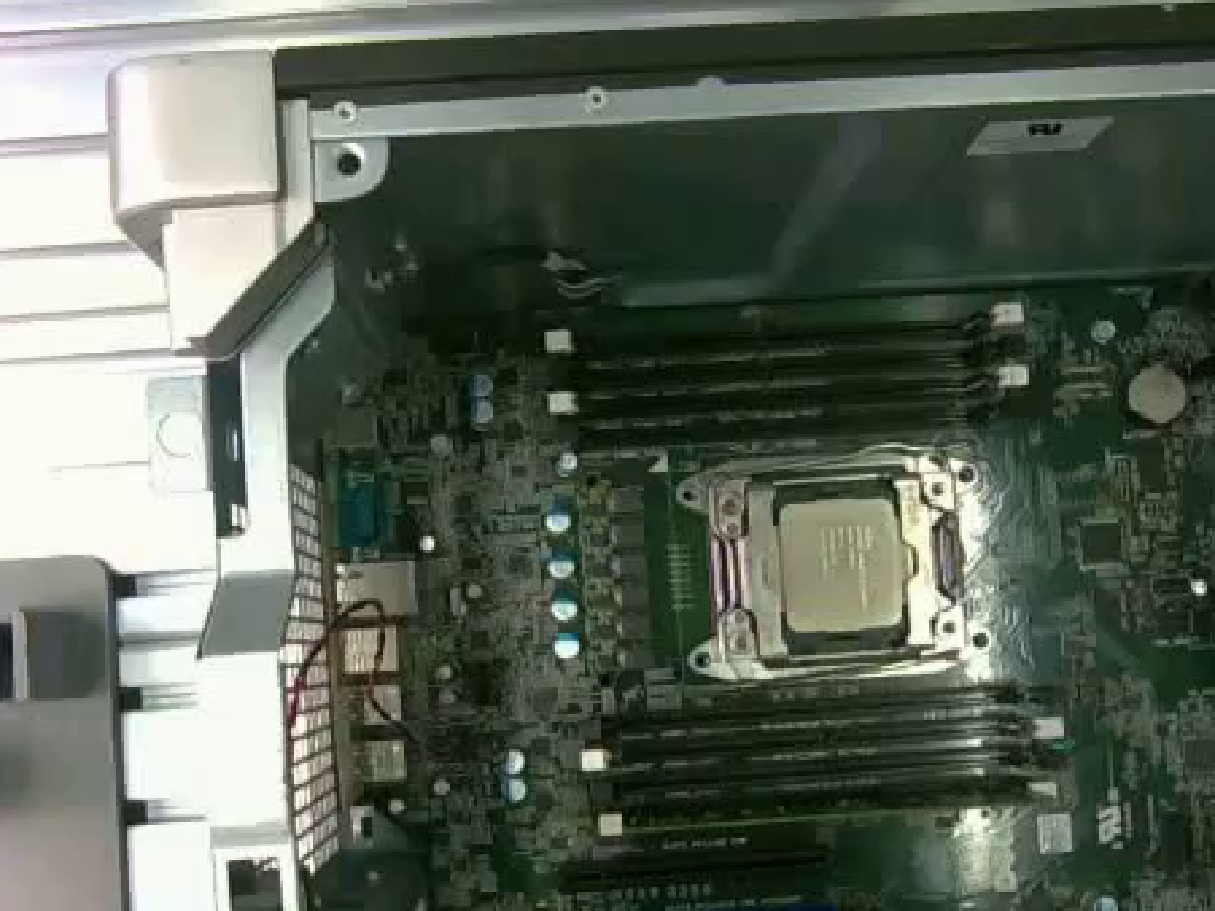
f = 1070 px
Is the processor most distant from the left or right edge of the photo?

Left.

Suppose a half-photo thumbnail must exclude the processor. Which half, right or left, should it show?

Left.

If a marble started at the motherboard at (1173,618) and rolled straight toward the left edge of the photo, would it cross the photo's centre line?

Yes.

